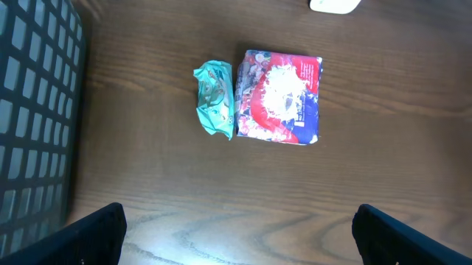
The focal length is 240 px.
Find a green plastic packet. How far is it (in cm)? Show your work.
Position in the image: (215, 109)
Edge pixels: (212, 60), (216, 131)
Apparent size = sqrt((216 - 212)**2 + (131 - 60)**2) = 71 px
Actual size ~ 10.7 cm
Depth = focal length * actual size / apparent size = 240 * 10.7 / 71 = 36.2 cm
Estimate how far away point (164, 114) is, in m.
0.374
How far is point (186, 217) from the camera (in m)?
0.355
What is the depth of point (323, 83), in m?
0.424
